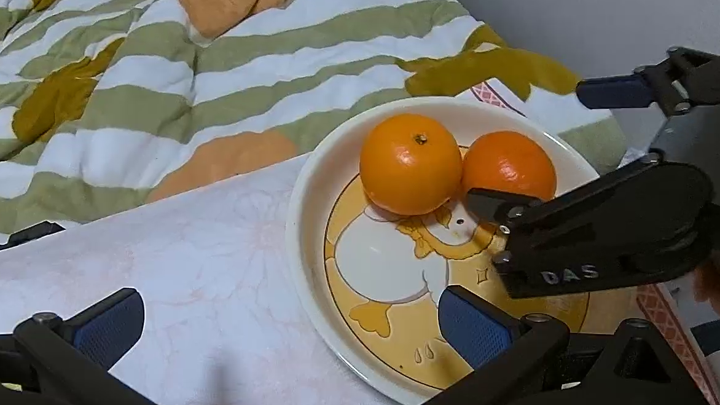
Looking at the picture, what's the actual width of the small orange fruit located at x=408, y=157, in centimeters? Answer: ~5.7cm
